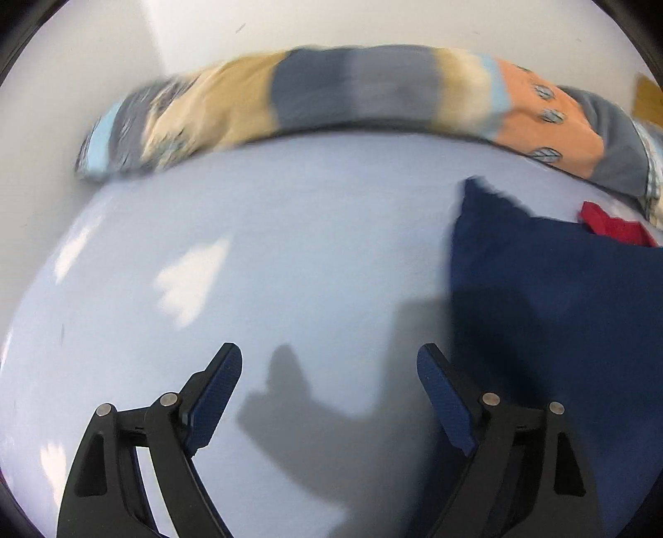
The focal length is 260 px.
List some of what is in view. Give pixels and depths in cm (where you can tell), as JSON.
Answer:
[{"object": "pale blue bed sheet", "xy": [290, 248], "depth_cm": 19.5}, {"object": "long patchwork bolster", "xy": [332, 95], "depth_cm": 26.6}, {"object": "red cloth", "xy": [613, 226]}, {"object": "dark navy garment", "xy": [560, 298]}]

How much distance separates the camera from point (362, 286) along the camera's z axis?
0.542ft

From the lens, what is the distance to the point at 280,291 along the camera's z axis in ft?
0.559

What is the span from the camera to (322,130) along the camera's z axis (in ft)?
1.103

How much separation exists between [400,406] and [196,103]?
47.4 cm

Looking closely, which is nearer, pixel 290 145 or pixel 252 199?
pixel 252 199

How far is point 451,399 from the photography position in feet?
0.242

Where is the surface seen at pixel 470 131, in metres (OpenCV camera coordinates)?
(0.189, -0.195, 0.263)

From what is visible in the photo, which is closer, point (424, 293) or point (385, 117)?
point (424, 293)

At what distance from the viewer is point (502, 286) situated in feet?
0.416

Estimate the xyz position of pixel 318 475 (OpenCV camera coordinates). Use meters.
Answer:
(-0.006, 0.099, 0.098)

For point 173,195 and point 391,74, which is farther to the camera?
point 173,195

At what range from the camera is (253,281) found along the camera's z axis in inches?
7.07

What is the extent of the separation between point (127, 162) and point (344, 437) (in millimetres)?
594

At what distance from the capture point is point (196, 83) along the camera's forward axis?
0.989 ft

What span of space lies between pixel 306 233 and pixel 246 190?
11.1 centimetres

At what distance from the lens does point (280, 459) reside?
104 mm

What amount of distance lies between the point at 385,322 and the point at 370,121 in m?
0.281
